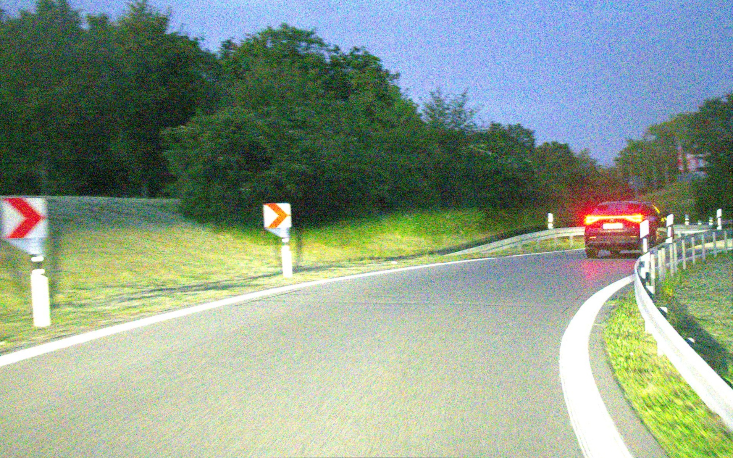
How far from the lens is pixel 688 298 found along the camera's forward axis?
2176cm

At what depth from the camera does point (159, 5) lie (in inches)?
1849

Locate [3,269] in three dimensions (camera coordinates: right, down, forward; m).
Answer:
(-6.06, 0.75, 21.97)

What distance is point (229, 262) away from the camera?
105 ft

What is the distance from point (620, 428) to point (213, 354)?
17.9ft

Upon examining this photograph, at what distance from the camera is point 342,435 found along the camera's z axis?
8950 millimetres

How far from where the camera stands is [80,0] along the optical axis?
40506 mm

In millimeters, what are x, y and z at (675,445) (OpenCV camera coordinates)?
(2096, 1478, 8819)

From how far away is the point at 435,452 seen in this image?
27.9 feet

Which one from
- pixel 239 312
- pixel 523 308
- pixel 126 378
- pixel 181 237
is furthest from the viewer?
pixel 181 237

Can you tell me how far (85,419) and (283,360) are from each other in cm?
413

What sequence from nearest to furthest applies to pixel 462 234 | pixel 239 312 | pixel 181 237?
pixel 239 312, pixel 181 237, pixel 462 234

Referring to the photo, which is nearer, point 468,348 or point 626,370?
point 626,370

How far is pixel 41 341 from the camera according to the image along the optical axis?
1489 cm

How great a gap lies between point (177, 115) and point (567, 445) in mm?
38456

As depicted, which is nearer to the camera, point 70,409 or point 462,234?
point 70,409

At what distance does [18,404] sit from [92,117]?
98.5ft

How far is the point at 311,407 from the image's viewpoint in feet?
33.4

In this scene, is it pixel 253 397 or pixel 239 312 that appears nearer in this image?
pixel 253 397

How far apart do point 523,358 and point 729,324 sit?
3.92 metres

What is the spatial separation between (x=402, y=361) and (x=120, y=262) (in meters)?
14.5

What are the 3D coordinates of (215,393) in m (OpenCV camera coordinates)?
(-1.24, 1.39, 10.86)

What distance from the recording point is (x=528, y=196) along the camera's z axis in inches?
2180
